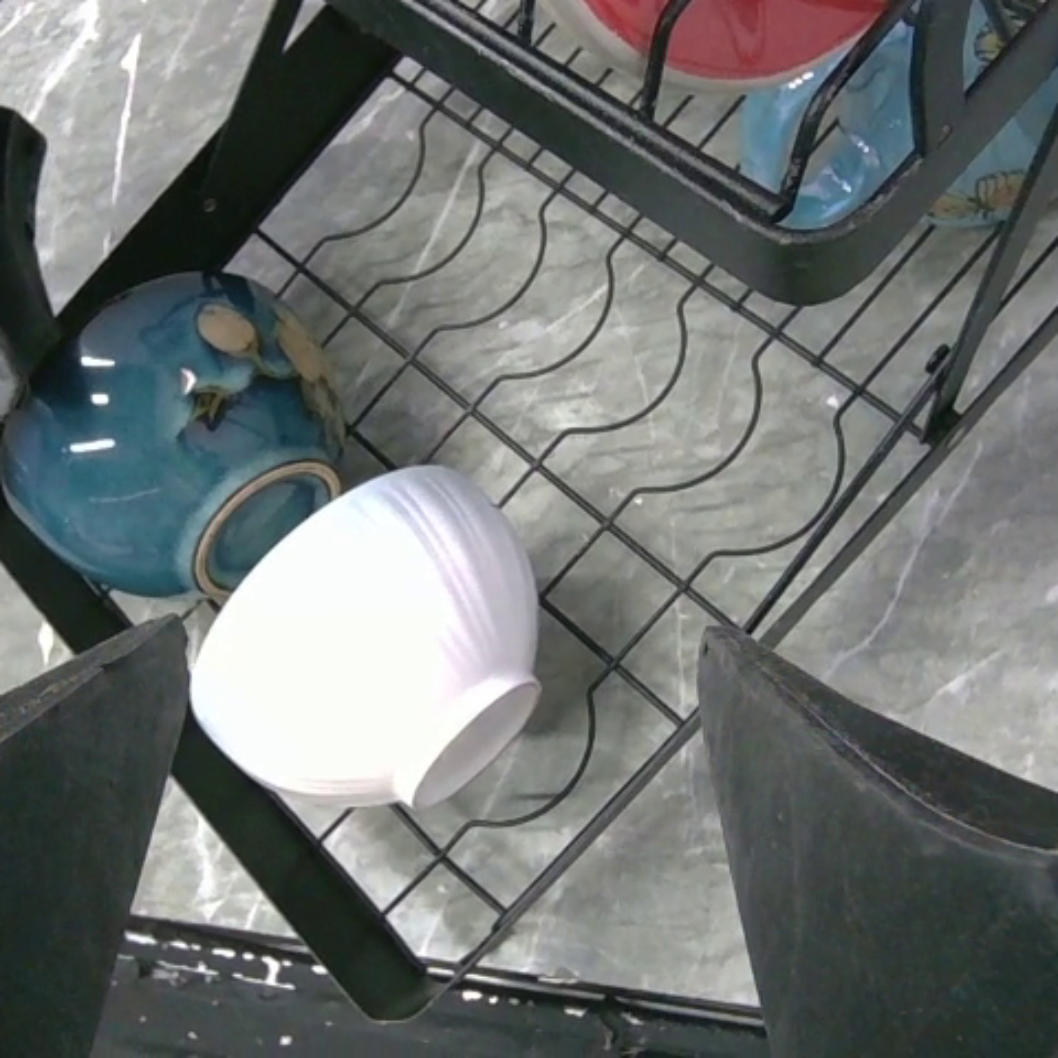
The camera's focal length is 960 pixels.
Would the white bowl at <362, 673> go between two walls 200 mm apart? Yes or no? -> yes
